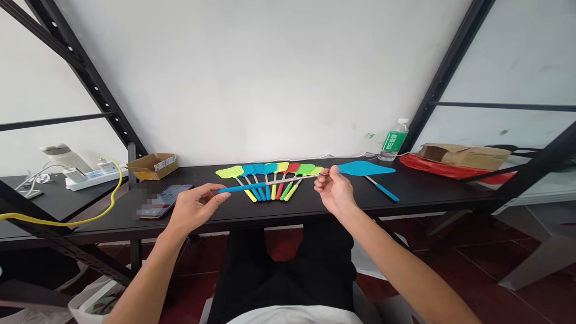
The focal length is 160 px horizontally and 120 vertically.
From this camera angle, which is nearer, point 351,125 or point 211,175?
point 211,175

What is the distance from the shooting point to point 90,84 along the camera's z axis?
47.2 cm

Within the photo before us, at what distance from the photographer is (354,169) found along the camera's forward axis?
0.376 metres

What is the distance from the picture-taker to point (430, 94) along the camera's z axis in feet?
2.171

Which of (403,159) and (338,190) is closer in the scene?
(338,190)

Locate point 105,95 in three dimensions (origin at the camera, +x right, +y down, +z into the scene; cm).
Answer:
(-57.5, -27.8, 49.0)

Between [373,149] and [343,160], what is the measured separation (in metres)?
0.152

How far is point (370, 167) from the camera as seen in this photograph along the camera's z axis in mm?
377

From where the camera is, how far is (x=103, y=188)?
1.651ft

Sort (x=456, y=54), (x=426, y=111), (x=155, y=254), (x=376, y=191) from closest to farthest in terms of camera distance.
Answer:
1. (x=155, y=254)
2. (x=376, y=191)
3. (x=456, y=54)
4. (x=426, y=111)

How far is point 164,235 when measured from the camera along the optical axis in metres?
0.249

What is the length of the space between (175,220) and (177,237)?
0.036 metres

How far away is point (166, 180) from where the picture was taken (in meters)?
0.564

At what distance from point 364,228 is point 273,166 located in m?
0.446

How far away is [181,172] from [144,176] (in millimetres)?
119

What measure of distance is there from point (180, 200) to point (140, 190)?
379mm

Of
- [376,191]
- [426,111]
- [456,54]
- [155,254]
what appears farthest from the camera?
[426,111]

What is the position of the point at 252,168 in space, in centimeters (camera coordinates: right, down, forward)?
(-14.6, 3.7, 65.4)

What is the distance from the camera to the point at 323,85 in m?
0.631

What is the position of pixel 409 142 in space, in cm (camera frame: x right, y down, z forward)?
(54.1, -11.5, 77.7)

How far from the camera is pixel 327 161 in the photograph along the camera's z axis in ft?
2.540

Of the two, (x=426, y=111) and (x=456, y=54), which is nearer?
(x=456, y=54)

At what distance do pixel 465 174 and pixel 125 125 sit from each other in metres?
1.196
